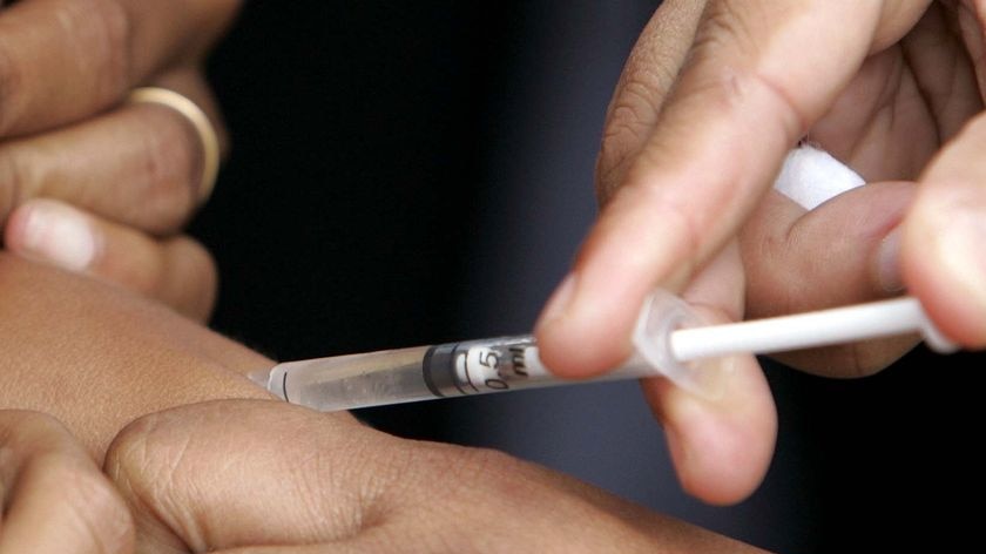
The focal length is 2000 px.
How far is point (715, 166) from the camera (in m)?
0.272
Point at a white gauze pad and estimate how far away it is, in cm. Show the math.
Location: (814, 177)
Edge pixels: (777, 176), (862, 178)
Span in pixels = √((862 − 777)² + (178 − 176)²) = 85 px
Actual span ≈ 1.4 cm
Depth = focal length × actual span ÷ span in pixels = 2000 × 1.4 ÷ 85 = 32.9 cm
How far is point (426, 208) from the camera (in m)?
0.461
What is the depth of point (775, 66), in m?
0.283
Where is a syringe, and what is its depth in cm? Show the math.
Location: (521, 362)
Edge pixels: (263, 385), (926, 321)
Span in pixels = √((926 − 263)² + (385 − 321)²) = 666 px
Actual span ≈ 9.3 cm
Depth = focal length × actual span ÷ span in pixels = 2000 × 9.3 ÷ 666 = 27.9 cm
